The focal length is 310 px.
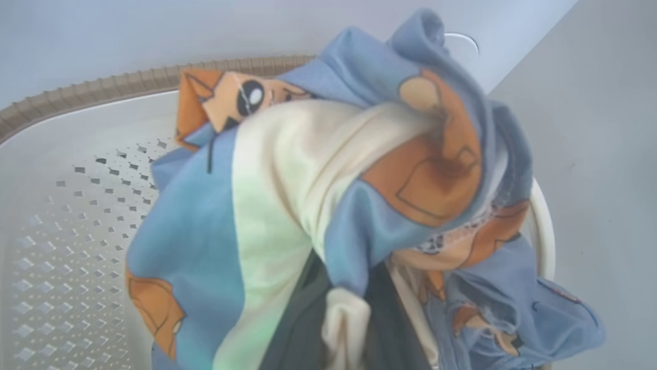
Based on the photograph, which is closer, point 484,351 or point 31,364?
point 484,351

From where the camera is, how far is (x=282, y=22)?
0.17 m

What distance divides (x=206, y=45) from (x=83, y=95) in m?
0.07

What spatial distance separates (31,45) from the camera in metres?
0.14

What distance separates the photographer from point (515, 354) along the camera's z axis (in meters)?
0.09

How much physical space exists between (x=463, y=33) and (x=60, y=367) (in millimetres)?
328

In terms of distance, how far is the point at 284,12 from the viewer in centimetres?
16.2

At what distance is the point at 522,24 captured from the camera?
0.701ft

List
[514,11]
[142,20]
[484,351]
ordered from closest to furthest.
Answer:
[484,351]
[142,20]
[514,11]

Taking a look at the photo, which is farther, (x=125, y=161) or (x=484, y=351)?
(x=125, y=161)

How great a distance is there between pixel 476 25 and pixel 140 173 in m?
0.25

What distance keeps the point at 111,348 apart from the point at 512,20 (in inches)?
14.36

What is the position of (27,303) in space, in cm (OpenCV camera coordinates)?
(-16.3, 6.4, 17.1)

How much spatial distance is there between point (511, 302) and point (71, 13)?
0.20 metres

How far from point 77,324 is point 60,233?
0.06 meters

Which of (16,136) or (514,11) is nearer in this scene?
(16,136)

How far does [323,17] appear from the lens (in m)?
0.17

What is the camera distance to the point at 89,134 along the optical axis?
17.7cm

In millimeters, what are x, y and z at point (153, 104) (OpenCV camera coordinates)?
(-97, -44, 177)

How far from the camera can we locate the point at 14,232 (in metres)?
0.17

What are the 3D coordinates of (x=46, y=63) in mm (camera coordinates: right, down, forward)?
(-138, -59, 154)

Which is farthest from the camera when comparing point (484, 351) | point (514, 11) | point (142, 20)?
point (514, 11)

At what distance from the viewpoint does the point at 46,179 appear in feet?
0.58
